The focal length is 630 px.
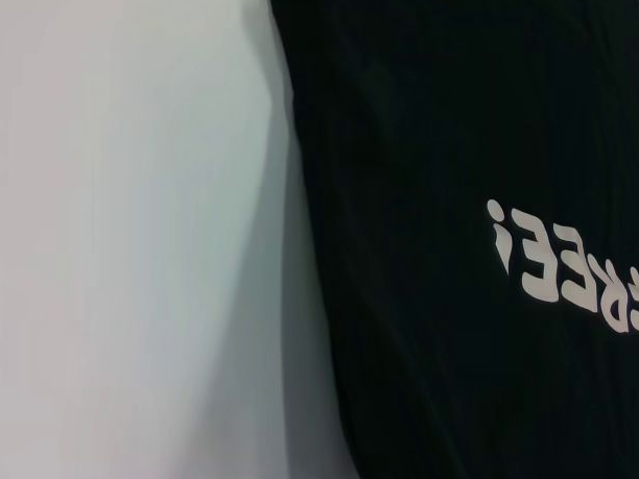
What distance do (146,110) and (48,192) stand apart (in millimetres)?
50

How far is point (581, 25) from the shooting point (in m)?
0.529

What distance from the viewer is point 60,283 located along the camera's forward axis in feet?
0.596

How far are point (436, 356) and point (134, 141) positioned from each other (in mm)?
148

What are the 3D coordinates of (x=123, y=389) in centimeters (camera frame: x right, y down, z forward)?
(-5.6, 4.3, 18.2)

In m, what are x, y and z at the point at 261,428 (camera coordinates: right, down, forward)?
(-0.019, 0.061, 0.207)

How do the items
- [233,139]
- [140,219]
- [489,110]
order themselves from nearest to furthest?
[140,219] < [233,139] < [489,110]

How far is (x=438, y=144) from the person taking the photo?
33.0cm

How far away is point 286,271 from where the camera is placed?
0.781ft

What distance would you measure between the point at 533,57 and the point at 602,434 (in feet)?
0.839

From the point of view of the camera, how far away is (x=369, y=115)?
285 mm

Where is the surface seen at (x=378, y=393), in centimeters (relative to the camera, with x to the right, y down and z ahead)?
(2.1, 5.6, 22.9)

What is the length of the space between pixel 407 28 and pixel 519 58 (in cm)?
11.9

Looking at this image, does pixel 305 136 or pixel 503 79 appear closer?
pixel 305 136

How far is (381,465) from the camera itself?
223 millimetres

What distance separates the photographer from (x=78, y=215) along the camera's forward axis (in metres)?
0.193

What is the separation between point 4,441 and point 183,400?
0.165 ft

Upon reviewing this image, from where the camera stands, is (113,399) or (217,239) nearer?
(113,399)

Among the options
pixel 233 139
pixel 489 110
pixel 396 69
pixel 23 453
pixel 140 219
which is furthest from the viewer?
pixel 489 110

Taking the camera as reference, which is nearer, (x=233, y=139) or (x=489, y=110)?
(x=233, y=139)

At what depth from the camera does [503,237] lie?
340 mm

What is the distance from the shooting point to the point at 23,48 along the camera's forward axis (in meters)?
0.201

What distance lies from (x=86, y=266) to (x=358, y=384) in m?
0.103
